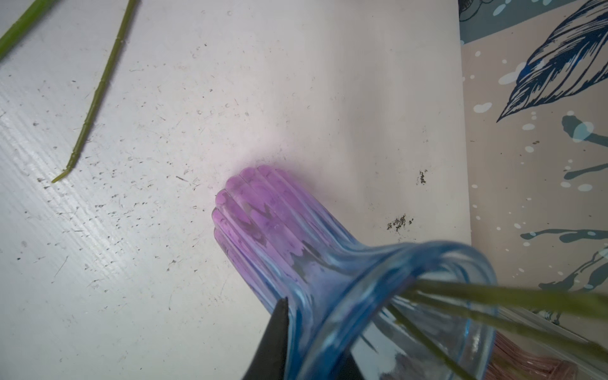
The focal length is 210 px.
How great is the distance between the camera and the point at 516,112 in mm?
376

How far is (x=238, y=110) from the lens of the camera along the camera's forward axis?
0.780ft

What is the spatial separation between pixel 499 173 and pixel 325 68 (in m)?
0.421

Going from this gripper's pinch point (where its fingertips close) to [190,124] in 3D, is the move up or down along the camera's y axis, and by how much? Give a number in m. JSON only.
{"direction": "up", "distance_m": 0.110}

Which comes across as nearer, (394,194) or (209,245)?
(209,245)

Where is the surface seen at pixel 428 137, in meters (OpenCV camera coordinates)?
(0.227, -0.084, 0.387)

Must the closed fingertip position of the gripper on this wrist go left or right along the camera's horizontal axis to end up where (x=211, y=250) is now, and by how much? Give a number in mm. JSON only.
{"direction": "left", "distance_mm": 106}

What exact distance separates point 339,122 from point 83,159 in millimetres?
275

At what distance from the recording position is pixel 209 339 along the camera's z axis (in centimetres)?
26.9

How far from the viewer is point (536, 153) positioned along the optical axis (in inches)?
14.83

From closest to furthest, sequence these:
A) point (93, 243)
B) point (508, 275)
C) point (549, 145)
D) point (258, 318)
point (93, 243) → point (258, 318) → point (549, 145) → point (508, 275)

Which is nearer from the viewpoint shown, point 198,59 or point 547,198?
point 198,59

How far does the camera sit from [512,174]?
417 mm

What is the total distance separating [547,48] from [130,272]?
2.020 ft

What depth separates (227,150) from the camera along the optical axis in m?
0.240

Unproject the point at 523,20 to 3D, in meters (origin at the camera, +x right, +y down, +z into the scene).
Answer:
(0.336, -0.238, 0.325)

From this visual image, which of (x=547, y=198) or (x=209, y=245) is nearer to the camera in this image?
(x=209, y=245)

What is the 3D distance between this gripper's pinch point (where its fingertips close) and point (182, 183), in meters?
0.190

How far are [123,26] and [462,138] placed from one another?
1.780 feet

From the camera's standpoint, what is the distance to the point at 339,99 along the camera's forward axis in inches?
11.51

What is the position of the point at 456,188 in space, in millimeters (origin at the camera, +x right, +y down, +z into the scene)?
(329, 3, 457)

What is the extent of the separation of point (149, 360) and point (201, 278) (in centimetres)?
10.0

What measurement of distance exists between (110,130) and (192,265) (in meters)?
0.149

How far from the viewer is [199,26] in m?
0.208

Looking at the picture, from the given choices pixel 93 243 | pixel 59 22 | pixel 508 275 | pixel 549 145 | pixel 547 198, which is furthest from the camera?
pixel 508 275

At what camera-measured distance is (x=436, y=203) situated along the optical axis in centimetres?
43.4

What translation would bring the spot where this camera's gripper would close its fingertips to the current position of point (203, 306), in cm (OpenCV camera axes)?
(-12.0, 8.5, 16.4)
